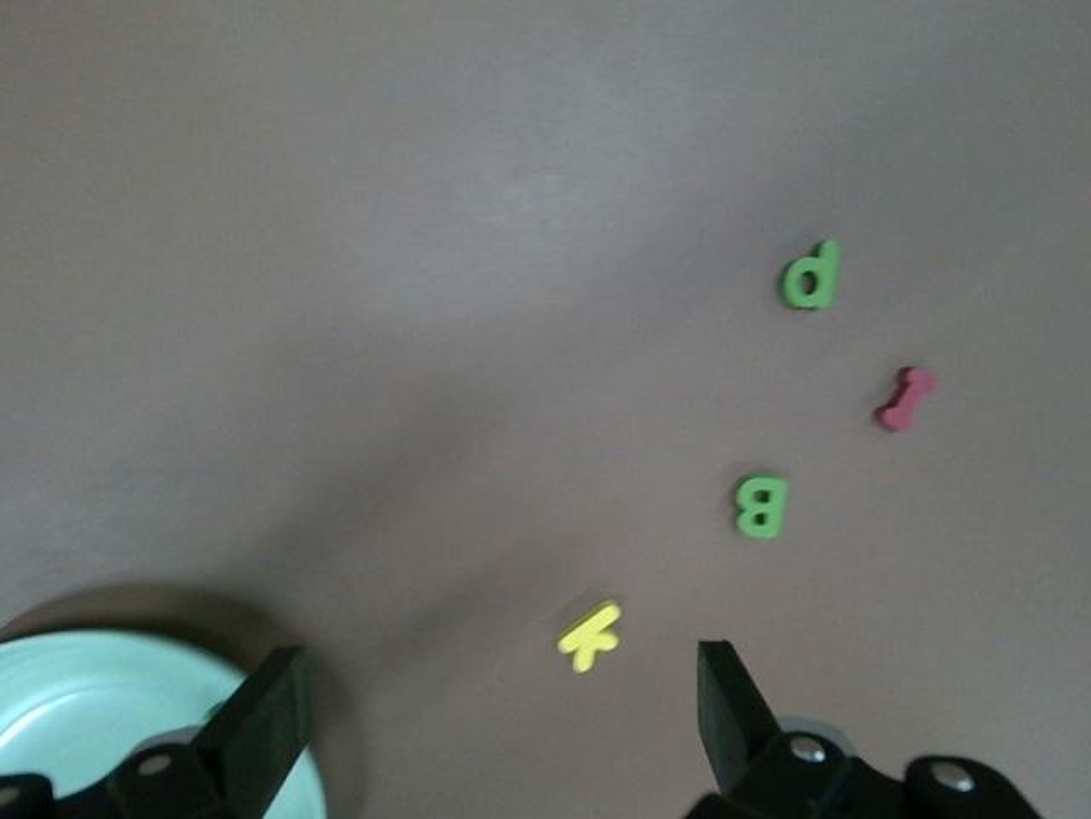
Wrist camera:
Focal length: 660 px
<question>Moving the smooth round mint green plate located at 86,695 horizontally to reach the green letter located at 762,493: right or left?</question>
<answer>right</answer>
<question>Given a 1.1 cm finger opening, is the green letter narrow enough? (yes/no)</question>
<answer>no</answer>
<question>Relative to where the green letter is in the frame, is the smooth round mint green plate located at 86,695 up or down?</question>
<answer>down</answer>
